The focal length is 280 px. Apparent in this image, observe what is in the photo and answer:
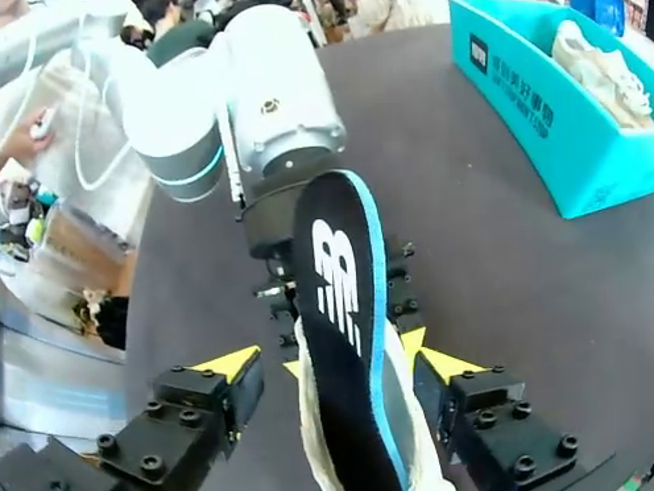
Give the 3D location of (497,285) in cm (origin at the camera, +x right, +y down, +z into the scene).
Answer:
(16.6, 3.9, 23.2)

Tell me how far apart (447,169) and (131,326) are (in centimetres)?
52.8

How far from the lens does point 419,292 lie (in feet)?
0.841

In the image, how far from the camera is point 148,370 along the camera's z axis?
318mm

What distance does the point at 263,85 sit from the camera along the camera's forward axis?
197 millimetres

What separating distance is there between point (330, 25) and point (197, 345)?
8.298ft

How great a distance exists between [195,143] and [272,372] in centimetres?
24.2

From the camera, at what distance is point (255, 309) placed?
305mm

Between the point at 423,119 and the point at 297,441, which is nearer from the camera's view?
the point at 297,441

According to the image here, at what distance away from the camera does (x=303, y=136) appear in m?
0.202

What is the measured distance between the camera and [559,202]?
23.0 cm

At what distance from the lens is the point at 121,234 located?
2.116ft

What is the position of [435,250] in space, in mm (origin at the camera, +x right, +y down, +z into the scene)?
(111, 5, 269)

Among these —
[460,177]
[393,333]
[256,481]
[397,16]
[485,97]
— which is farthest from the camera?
[397,16]

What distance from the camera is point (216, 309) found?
0.322 metres

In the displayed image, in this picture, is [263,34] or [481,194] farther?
[481,194]

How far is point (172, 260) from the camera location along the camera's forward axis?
1.278ft

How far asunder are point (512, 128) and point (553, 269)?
0.659 feet

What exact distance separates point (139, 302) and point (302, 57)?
0.428 metres

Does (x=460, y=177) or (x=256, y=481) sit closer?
(x=256, y=481)

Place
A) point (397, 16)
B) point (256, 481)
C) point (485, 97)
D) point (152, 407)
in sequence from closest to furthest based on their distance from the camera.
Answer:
point (152, 407), point (256, 481), point (485, 97), point (397, 16)

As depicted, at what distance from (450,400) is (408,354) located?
11.9cm

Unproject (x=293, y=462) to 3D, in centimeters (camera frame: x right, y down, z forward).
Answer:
(-3.7, 21.7, 21.5)
